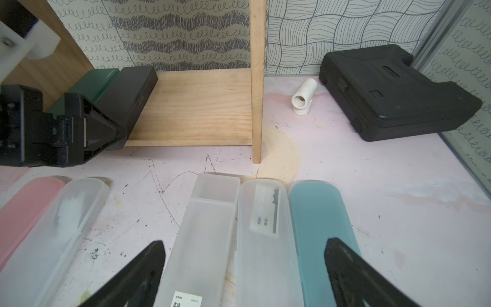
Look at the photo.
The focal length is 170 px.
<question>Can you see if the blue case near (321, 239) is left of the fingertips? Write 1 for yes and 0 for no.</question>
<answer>0</answer>
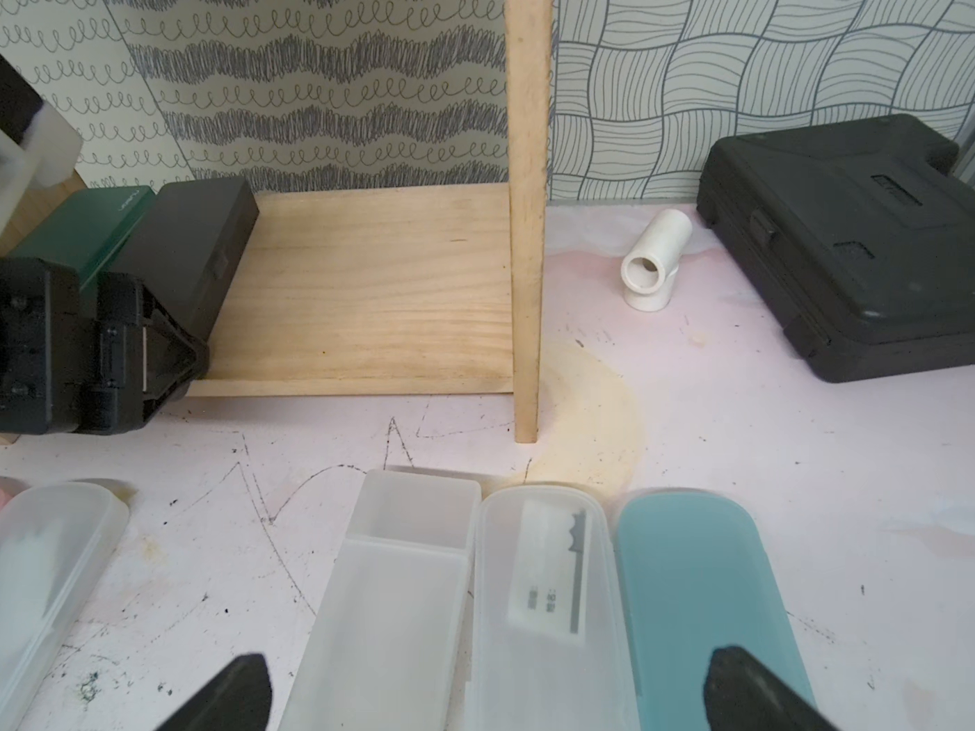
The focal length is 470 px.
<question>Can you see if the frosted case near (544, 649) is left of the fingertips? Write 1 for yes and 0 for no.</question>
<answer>0</answer>
